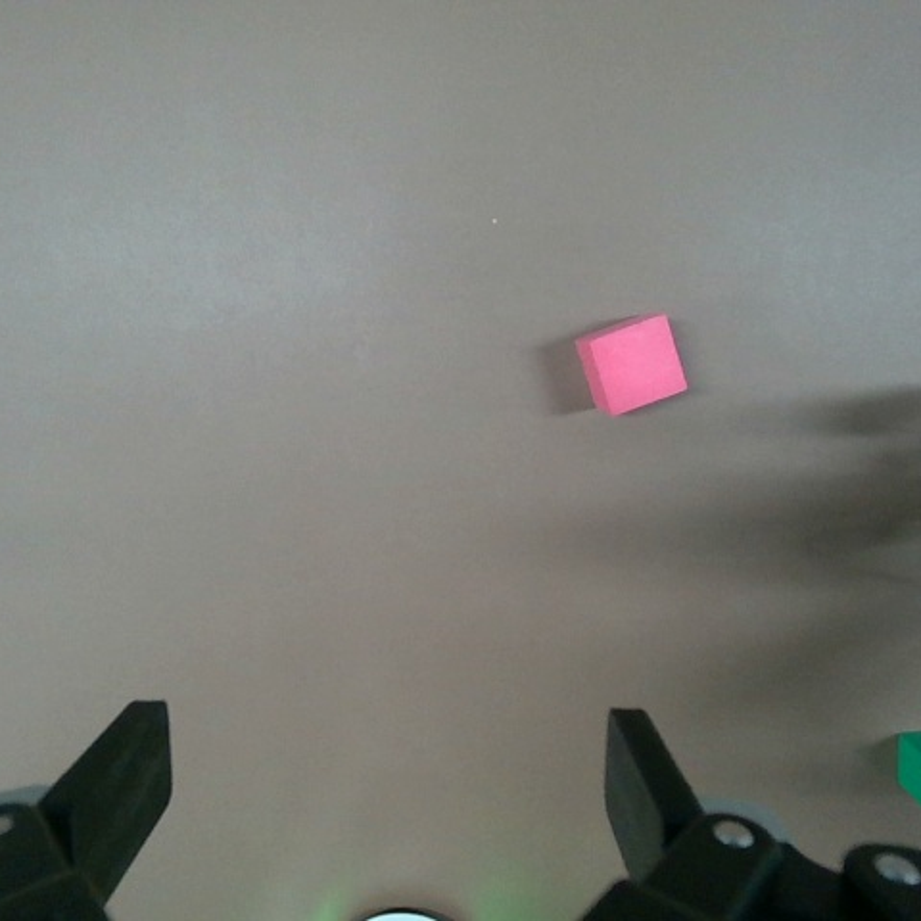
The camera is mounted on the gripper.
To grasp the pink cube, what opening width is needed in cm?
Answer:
6.7 centimetres
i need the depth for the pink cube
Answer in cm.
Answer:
55.3 centimetres
